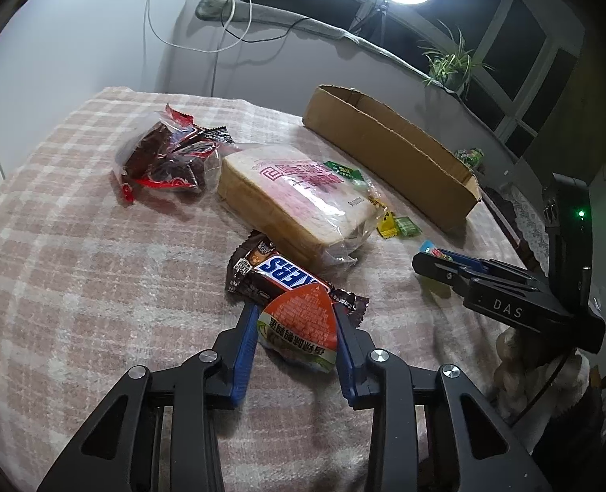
Input: what is the distance from camera to point (282,287) minus the distance to point (340,358)
(Unit: cm) Leave out the unit.
Output: 3.2
Input: Camera distance of point (130,137) in cm? Leave out the unit.
Output: 12.7
Input: What's the distance from my viewpoint to point (342,59) in cm? Leave out the unit.
Output: 55.6
